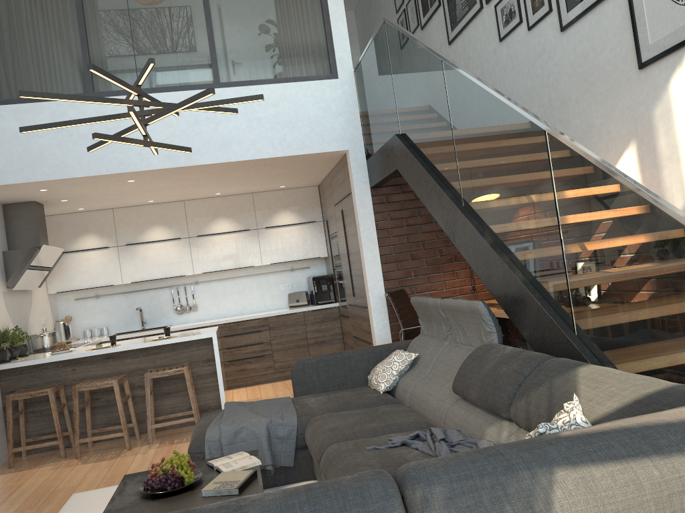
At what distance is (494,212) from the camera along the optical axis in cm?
329

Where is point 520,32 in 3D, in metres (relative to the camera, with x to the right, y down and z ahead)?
(1.49, -1.88, 4.96)

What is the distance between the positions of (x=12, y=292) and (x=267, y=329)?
2.81 meters

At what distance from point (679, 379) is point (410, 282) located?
3779mm

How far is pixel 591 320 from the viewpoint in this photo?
8.28 ft

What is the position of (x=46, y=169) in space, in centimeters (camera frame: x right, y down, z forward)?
(-261, -77, 524)

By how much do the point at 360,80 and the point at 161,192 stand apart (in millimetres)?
2566

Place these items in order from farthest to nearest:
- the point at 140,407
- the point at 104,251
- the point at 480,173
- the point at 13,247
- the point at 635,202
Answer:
the point at 104,251
the point at 13,247
the point at 140,407
the point at 480,173
the point at 635,202

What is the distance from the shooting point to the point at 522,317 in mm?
3037

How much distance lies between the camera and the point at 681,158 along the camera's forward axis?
3.43 metres

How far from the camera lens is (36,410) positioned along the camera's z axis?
17.5 feet

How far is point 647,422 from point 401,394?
2440 mm

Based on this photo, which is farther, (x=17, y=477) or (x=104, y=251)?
(x=104, y=251)

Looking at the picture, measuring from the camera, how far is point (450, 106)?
12.1ft

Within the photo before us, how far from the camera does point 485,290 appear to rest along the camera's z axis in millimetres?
5930

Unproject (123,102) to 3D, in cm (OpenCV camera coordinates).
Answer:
(-105, -74, 284)

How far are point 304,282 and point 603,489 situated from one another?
6.73 metres

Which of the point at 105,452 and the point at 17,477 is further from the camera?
the point at 105,452

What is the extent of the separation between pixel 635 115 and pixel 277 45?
336 cm

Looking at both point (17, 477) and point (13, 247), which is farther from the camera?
point (13, 247)

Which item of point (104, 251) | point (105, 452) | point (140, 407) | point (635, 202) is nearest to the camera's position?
point (635, 202)

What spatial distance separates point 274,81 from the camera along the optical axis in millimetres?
5668

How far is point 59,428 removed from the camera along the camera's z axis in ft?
16.5
